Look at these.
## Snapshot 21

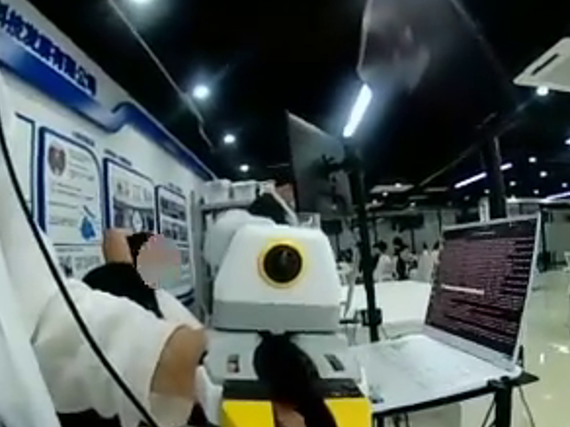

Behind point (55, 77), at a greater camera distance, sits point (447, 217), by 2.37 meters.
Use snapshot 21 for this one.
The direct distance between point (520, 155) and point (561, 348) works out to 2.84 meters.
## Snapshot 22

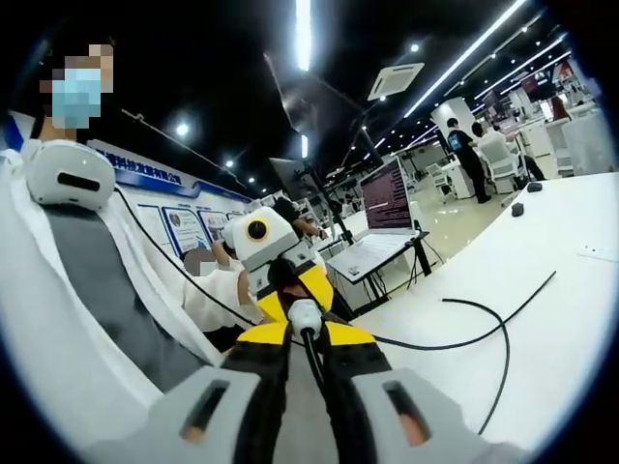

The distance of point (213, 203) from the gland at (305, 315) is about 3.37 meters.
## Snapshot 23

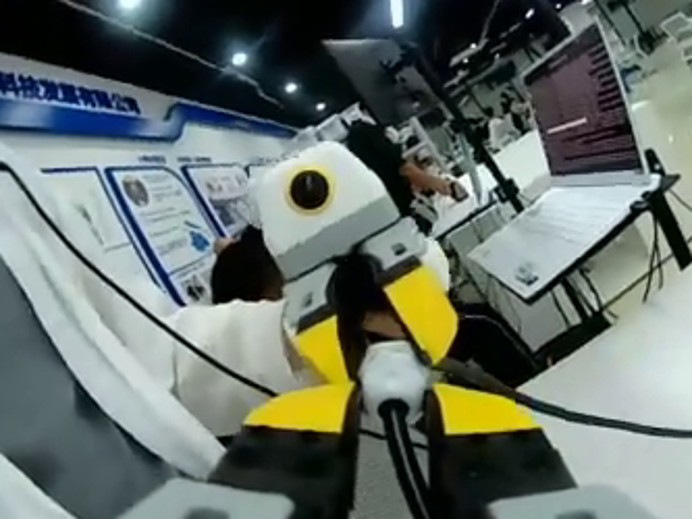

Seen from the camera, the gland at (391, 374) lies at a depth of 0.13 meters.
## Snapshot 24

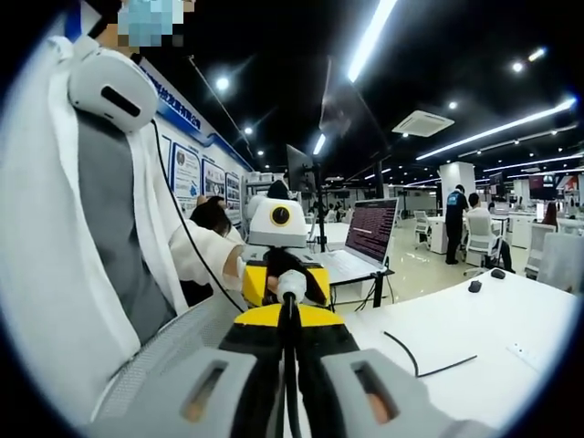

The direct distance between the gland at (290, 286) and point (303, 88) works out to 3.02 meters.
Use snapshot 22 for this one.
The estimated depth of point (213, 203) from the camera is 3.05 meters.
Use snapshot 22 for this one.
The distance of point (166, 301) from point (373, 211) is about 0.77 meters.
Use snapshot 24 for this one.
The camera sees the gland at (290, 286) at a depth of 0.13 meters.
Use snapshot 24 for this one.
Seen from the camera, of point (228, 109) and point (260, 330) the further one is point (228, 109).
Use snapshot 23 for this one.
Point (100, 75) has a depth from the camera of 2.44 meters.
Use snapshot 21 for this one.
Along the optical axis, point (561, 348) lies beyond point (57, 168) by 1.14 meters.
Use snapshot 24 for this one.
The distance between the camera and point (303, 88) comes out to 2.38 meters.
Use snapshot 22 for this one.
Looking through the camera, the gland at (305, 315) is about 0.12 meters away.
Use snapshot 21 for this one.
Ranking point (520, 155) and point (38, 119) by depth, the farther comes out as point (520, 155).
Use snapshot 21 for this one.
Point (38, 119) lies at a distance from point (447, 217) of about 4.11 meters.
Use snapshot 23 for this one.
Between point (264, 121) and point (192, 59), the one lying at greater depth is point (264, 121).
